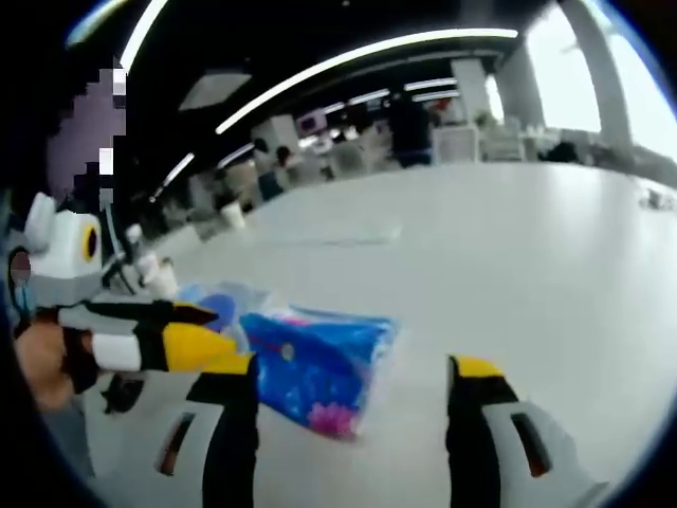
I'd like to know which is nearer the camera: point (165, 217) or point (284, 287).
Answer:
point (284, 287)
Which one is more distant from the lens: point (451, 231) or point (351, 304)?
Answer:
point (451, 231)
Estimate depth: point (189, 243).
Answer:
around 1.744 meters
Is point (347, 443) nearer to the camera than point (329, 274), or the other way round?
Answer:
point (347, 443)
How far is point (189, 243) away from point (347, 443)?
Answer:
around 2.242 meters
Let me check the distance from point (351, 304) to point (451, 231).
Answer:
around 0.186 meters
